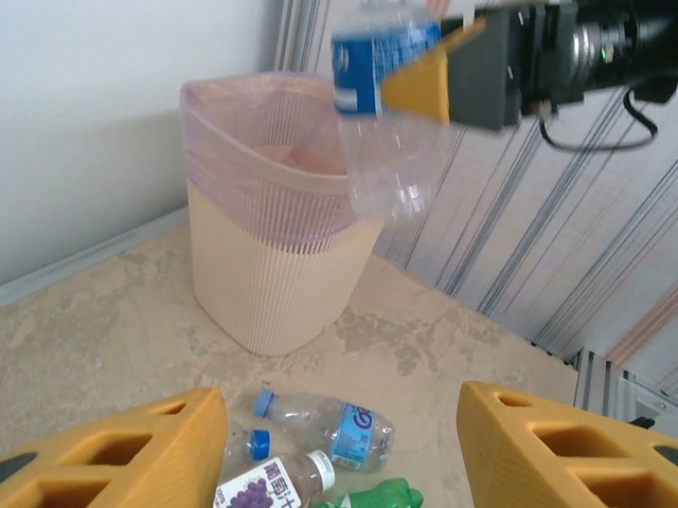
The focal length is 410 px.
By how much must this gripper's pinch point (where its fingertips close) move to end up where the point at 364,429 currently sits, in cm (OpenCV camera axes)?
(3.3, 16.5, 36.7)

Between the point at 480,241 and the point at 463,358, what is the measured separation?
0.227 meters

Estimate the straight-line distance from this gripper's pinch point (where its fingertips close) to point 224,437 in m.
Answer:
0.028

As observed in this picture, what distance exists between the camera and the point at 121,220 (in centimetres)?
75.5

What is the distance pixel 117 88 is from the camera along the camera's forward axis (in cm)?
62.2

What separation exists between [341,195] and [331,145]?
244 mm

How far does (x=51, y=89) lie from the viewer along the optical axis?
0.546 metres

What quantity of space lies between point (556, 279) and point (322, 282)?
45.7 cm

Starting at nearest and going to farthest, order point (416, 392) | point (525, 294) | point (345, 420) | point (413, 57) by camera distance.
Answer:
point (413, 57), point (345, 420), point (416, 392), point (525, 294)

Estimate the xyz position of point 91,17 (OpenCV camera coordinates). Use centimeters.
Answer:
(-32.3, -31.1, 54.2)

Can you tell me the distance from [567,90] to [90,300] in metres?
0.605

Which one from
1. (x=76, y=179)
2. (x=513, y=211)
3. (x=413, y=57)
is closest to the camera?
(x=413, y=57)

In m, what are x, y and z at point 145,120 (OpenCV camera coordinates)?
(-0.319, -0.221, 0.692)

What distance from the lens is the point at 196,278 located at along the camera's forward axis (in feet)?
1.920

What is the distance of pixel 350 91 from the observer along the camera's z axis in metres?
0.243

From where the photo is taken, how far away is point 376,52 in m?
0.224

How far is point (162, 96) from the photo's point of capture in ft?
2.285

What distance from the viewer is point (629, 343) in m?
0.693

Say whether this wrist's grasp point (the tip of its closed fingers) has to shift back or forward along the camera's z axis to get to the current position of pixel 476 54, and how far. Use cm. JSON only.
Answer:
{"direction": "forward", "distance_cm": 11.5}

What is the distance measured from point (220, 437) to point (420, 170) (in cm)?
21.8

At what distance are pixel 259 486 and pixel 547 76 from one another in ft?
1.364

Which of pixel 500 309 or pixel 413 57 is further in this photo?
pixel 500 309

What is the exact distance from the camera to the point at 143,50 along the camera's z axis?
62.5cm

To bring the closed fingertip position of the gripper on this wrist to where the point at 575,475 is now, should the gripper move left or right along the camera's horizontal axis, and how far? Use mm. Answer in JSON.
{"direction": "right", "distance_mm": 32}

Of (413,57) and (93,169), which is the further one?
(93,169)

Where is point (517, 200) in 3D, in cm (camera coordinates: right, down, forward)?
(30.9, -8.6, 69.5)
